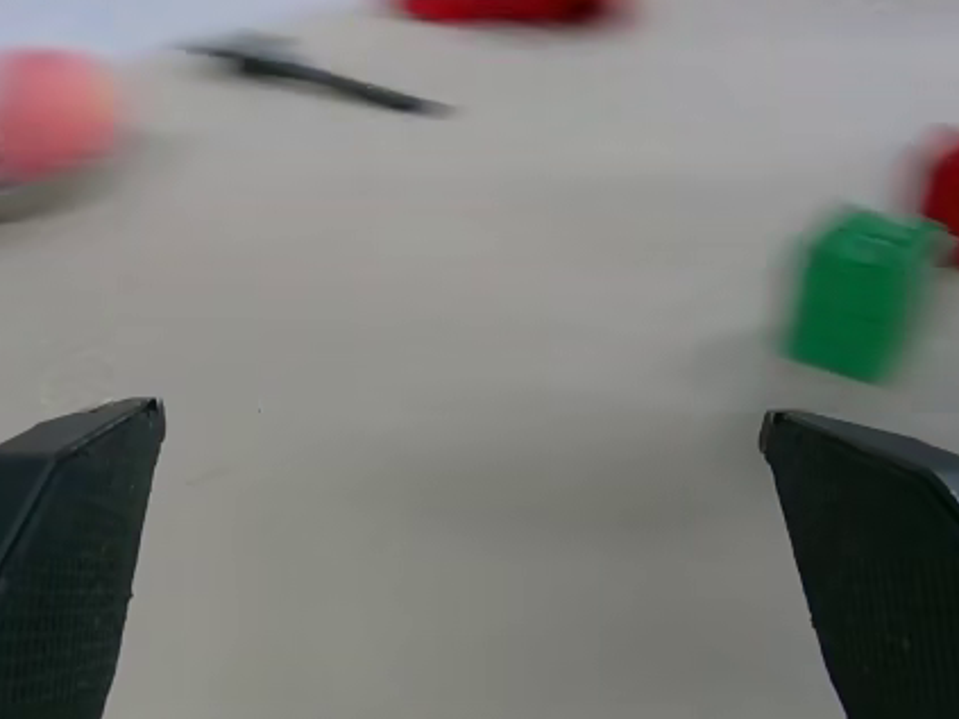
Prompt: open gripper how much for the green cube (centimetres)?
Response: 4 centimetres.

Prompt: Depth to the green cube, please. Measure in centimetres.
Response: 26 centimetres.

